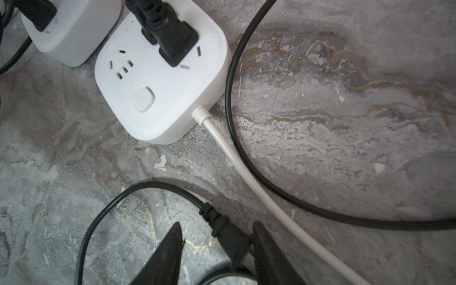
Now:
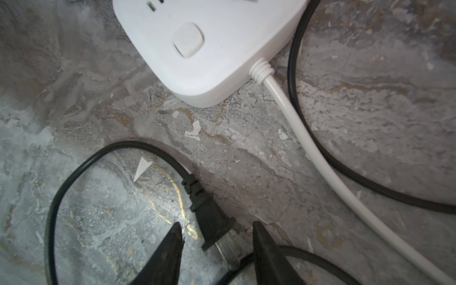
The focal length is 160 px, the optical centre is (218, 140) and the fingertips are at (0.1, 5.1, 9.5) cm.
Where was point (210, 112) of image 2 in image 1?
[173, 147]
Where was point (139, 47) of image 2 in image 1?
[111, 106]
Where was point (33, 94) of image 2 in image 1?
[45, 140]
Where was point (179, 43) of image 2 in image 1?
[136, 102]
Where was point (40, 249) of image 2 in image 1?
[46, 269]
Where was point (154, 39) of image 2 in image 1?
[120, 100]
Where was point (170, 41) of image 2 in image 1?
[131, 101]
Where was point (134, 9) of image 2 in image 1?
[108, 78]
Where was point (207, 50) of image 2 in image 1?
[156, 105]
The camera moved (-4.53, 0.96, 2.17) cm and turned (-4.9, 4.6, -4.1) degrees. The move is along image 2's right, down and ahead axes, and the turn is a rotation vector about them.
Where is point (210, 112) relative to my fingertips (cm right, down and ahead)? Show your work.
Same point in image 1: (173, 147)
Lens distortion: small
Without the rotation = (173, 147) rotated by (4.9, -4.6, 4.1) degrees = (159, 130)
Disparity in x = 159 - 210 = -51 px
Pixels from centre = 159 - 218 = -59 px
Depth = (focal length · move right - pixels from centre · move ahead) / disparity = (160 · (-4.53) - (-59) · 2.17) / (-51) = (-724.8 - (-128.03)) / (-51) = -596.77 / (-51) = 11.7 cm
Right of the camera = (x - centre x) · depth / focal length = (210 - 218) · 11.7 / 160 = -0.6 cm
Down from the camera = (y - centre y) · depth / focal length = (112 - 140) · 11.7 / 160 = -2.0 cm
From the fingertips = (right, down, depth) - fingertips = (-0.6, -2.0, 11.7) - (0.1, 5.1, 9.5) = (-0.7, -7.1, 2.2) cm
Would the fingertips close on that exact spot? no
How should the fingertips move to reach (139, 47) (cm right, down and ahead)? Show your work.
Same point in image 1: (111, 106)
Lens distortion: small
Without the rotation = (111, 106) rotated by (4.9, -4.6, 4.1) degrees = (92, 80)
Disparity in x = 92 - 139 = -47 px
Pixels from centre = 92 - 218 = -126 px
Depth = (focal length · move right - pixels from centre · move ahead) / disparity = (160 · (-4.53) - (-126) · 2.17) / (-47) = (-724.8 - (-273.42)) / (-47) = -451.38 / (-47) = 9.6 cm
Right of the camera ≈ -4.8 cm
Down from the camera ≈ -5.2 cm
From the fingertips = (right, down, depth) - fingertips = (-4.8, -5.2, 9.6) - (0.1, 5.1, 9.5) = (-4.9, -10.3, 0.1) cm
Would the fingertips close on that exact spot? no
